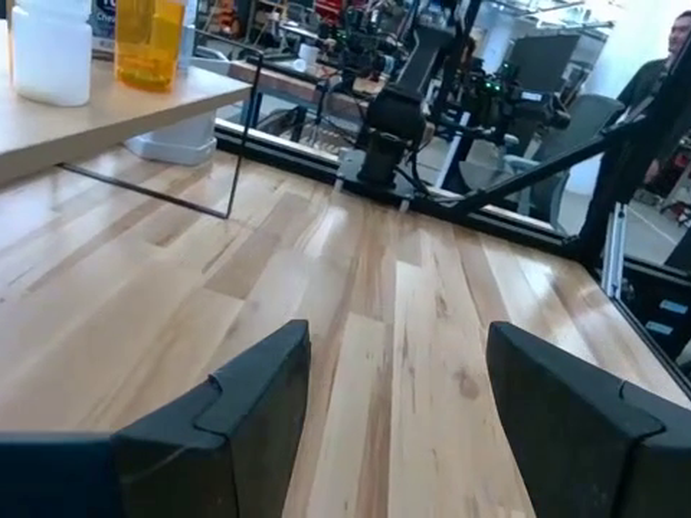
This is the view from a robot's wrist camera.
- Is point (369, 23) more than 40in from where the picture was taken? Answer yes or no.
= Yes.
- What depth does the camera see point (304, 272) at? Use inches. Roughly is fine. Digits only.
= 19
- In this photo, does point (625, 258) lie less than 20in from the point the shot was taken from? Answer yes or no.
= No.
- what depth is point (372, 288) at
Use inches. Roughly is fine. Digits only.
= 19
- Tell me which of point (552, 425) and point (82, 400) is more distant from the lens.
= point (82, 400)
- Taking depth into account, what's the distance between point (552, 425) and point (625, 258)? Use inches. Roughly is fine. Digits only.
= 32
